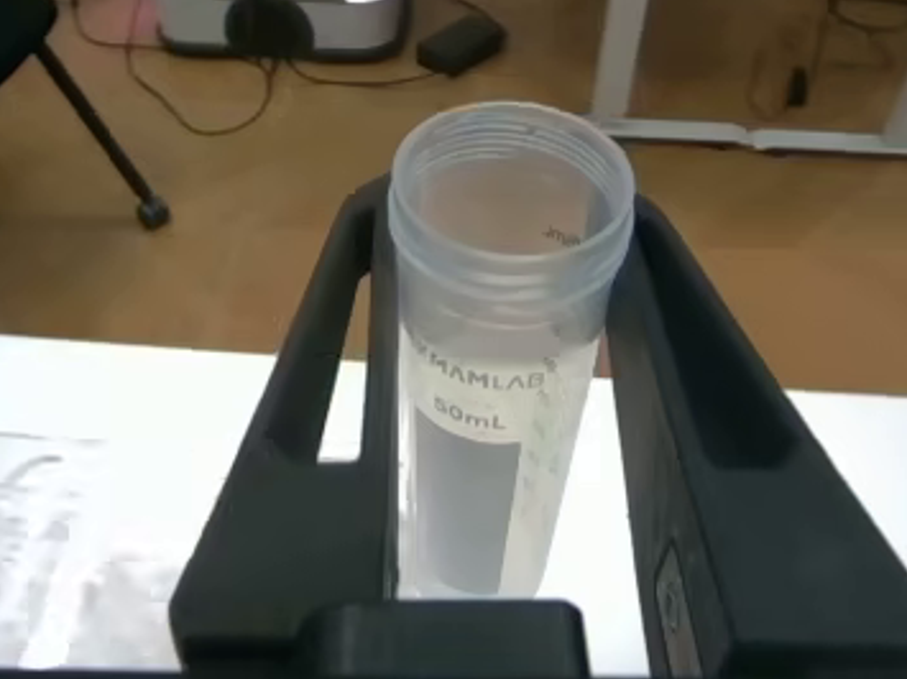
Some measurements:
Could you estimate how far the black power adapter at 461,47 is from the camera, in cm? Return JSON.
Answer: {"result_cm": 189.4}
